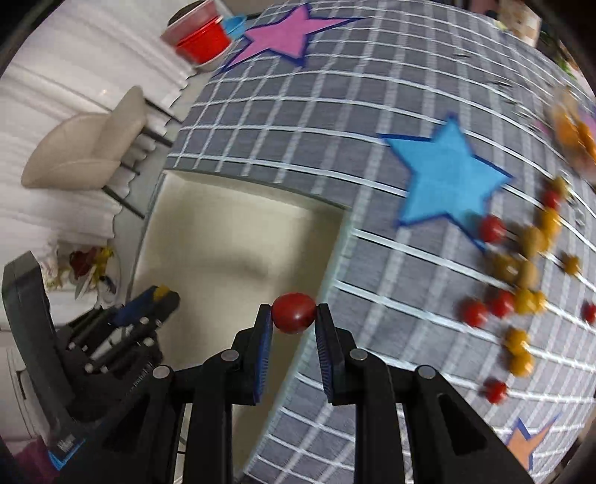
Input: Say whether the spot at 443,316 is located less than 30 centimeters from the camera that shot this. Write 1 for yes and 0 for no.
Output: 1
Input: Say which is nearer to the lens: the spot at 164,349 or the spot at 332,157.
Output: Going with the spot at 332,157.
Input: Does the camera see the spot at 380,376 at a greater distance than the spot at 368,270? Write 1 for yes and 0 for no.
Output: 0
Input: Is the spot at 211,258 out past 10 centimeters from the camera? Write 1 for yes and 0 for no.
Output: 1
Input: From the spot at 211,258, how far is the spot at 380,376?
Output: That's roughly 18.9 centimeters.
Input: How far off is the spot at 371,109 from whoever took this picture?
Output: The depth is 17.7 centimeters.
